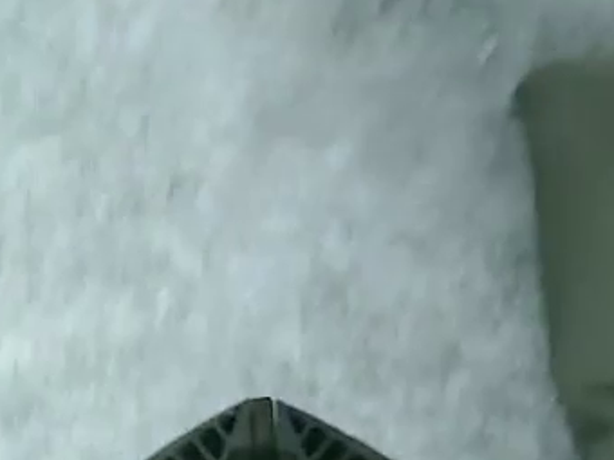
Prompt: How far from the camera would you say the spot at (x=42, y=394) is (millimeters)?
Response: around 241 millimeters

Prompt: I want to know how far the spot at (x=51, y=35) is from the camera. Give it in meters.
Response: around 0.237 meters

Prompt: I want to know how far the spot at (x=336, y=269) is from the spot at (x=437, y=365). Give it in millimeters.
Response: around 40 millimeters

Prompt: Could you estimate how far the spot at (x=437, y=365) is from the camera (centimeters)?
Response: around 23.2 centimeters

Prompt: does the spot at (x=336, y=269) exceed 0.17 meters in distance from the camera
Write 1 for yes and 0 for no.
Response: 1

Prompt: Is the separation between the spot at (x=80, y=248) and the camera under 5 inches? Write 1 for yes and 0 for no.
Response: 0

